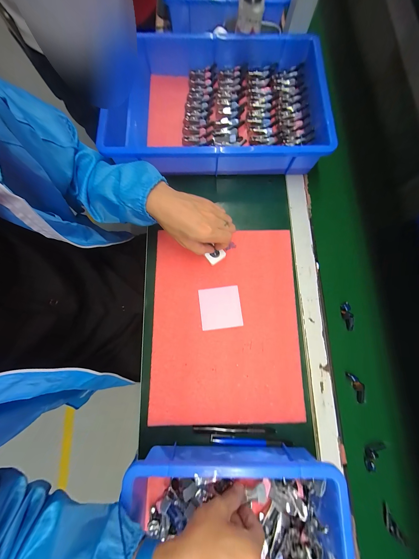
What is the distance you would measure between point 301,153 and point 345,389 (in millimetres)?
647

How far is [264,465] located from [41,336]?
349 millimetres

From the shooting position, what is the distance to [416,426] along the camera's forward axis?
45.6cm

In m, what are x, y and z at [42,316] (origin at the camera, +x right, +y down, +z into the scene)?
(-0.224, 0.050, 0.265)

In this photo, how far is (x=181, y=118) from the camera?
43.2 cm

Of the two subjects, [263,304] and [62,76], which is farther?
[62,76]

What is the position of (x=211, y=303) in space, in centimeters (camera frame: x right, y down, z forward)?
(0.4, 4.6, 36.7)

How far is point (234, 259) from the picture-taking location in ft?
1.244

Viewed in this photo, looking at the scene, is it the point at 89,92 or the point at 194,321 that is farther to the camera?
the point at 89,92

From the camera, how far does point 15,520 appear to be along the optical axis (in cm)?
23.0

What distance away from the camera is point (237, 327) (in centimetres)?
35.6

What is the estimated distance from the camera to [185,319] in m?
0.364

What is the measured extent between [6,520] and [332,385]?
18.49 inches

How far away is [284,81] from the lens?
427 mm

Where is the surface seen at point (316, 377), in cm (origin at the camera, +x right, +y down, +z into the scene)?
(19.2, 17.6, 34.9)

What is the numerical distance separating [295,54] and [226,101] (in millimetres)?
172

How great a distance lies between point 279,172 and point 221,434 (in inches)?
20.12

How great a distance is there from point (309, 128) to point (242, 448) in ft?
1.983

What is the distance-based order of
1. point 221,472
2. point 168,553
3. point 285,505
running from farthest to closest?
point 285,505
point 221,472
point 168,553

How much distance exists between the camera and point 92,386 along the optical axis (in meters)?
0.375

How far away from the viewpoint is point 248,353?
0.348m

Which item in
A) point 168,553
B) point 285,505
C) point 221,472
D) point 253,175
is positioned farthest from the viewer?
point 253,175

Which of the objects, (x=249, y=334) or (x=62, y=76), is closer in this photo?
(x=249, y=334)
